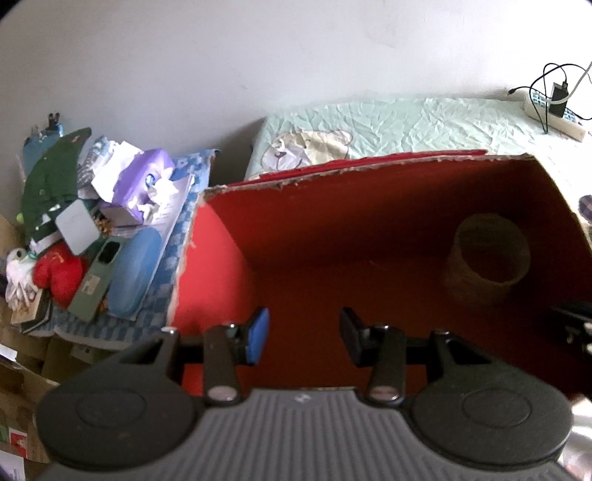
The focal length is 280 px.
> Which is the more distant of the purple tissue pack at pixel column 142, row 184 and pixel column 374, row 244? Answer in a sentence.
Of the purple tissue pack at pixel column 142, row 184 and pixel column 374, row 244, the more remote from the camera is the purple tissue pack at pixel column 142, row 184.
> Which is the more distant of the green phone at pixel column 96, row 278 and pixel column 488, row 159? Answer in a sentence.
Of the green phone at pixel column 96, row 278 and pixel column 488, row 159, the more remote from the camera is the green phone at pixel column 96, row 278.
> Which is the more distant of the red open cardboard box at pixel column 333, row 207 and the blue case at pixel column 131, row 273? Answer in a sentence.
Of the red open cardboard box at pixel column 333, row 207 and the blue case at pixel column 131, row 273, the more remote from the camera is the blue case.
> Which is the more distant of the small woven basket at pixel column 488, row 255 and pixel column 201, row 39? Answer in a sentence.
Of the small woven basket at pixel column 488, row 255 and pixel column 201, row 39, the more remote from the camera is pixel column 201, row 39.
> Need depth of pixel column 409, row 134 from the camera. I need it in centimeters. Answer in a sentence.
The estimated depth of pixel column 409, row 134 from the camera is 41.7 cm.
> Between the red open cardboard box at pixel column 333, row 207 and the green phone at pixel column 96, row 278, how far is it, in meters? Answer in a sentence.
Between the green phone at pixel column 96, row 278 and the red open cardboard box at pixel column 333, row 207, the distance is 0.405 m.
